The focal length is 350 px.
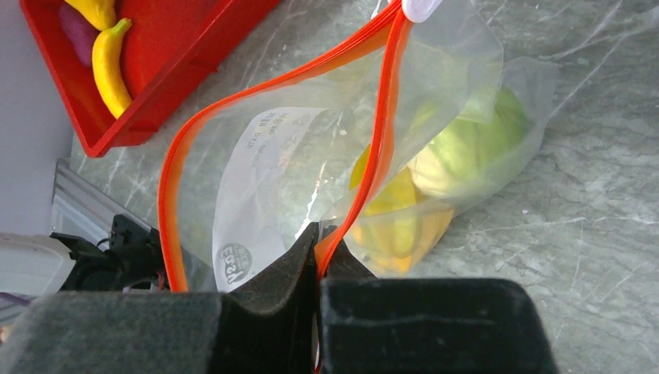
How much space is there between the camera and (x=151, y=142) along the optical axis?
1.791 ft

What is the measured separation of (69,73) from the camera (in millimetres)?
521

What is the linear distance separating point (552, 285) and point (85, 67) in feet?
2.234

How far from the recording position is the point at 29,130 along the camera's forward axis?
0.612 meters

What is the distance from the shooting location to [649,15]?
0.267m

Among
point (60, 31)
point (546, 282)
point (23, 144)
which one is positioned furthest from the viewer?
point (23, 144)

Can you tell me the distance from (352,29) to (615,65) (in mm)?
242

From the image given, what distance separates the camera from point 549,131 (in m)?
0.305

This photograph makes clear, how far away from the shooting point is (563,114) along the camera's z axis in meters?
0.299

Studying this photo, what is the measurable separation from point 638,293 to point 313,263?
0.330m

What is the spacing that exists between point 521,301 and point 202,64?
0.472m

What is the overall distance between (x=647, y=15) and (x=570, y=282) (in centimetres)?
22.6

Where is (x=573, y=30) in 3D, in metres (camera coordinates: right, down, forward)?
(0.207, -0.133, 0.290)

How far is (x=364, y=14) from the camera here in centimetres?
37.1

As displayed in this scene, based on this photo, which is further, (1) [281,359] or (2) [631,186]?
(2) [631,186]

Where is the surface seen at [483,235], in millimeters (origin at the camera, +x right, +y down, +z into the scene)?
(151, 47, 339)

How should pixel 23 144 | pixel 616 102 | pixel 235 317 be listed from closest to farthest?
1. pixel 235 317
2. pixel 616 102
3. pixel 23 144

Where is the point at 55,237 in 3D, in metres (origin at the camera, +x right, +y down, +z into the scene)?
(-0.348, 0.064, 0.446)

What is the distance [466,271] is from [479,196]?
0.082 m

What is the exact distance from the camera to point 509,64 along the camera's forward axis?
0.313 m

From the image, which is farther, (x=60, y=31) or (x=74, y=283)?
(x=60, y=31)

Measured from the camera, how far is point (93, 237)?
0.635 meters

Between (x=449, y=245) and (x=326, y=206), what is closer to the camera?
(x=449, y=245)
